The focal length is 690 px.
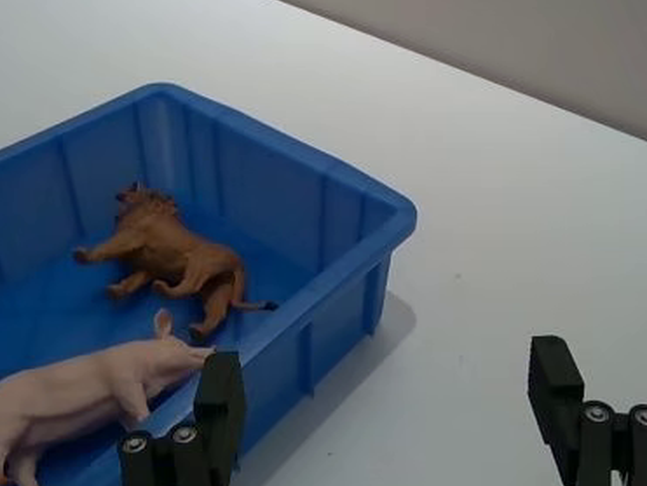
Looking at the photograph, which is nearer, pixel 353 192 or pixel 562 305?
pixel 353 192

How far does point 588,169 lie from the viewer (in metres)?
0.465

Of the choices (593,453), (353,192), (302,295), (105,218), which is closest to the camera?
(593,453)

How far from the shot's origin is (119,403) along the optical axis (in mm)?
287

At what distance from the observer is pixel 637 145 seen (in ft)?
1.609

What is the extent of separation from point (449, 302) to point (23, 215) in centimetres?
22.1

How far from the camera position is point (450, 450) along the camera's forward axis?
0.302 meters

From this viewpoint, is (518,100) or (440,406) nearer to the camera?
(440,406)

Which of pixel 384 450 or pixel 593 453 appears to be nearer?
pixel 593 453

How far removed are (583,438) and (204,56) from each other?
488 mm

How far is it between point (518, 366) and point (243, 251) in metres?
0.159

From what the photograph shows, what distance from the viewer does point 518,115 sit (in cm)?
51.6

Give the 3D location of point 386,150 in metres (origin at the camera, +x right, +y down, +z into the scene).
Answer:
(0.044, -0.064, 0.472)

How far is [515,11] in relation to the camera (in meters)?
0.518

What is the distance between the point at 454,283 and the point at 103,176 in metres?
0.200

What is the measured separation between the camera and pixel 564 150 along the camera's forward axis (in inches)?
19.00

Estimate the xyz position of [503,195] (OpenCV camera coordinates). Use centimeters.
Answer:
(11.7, -3.1, 43.9)

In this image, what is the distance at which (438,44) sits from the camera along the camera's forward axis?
1.901 ft

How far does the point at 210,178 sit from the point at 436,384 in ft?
0.558

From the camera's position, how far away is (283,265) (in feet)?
1.249

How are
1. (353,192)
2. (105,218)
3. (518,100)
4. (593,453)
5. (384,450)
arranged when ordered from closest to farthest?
(593,453)
(384,450)
(353,192)
(105,218)
(518,100)

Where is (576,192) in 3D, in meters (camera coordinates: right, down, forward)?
(0.168, -0.034, 0.445)

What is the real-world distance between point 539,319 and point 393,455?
4.52 inches
